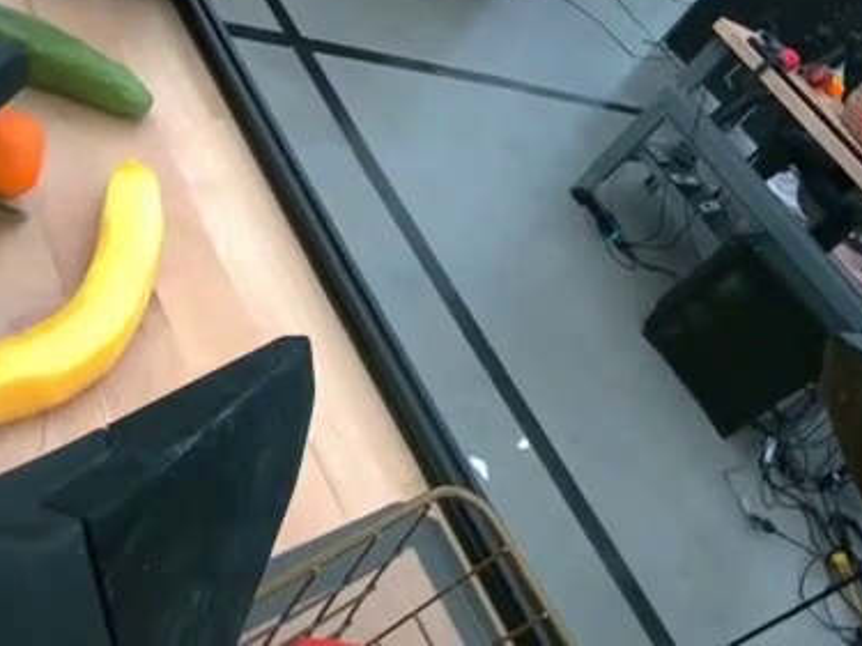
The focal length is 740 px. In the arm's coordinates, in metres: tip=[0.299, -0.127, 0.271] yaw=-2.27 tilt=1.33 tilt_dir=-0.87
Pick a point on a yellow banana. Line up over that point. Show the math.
Yellow banana: at (10, 380)
Where the gripper would land: below the image
Error right in the image ≈ -0.085 m
Error up in the image ≈ 0.134 m
Image right, in the arm's axes = (cos(yaw), sin(yaw)) = (cos(-2.27), sin(-2.27)) = (-0.644, -0.765)
Image up, in the arm's axes = (-sin(yaw), cos(yaw)) = (0.765, -0.644)
Move = error right × image right + error up × image up = -0.085 × (-0.644, -0.765) + 0.134 × (0.765, -0.644) = (0.157, -0.021) m
Target = tip + move = (0.299, -0.127) + (0.157, -0.021) = (0.456, -0.148) m
Length of the move = √(0.157² + (-0.021)²) = 0.158 m
Already lined up (within 0.02 m)? 0.158 ≥ 0.02, so no
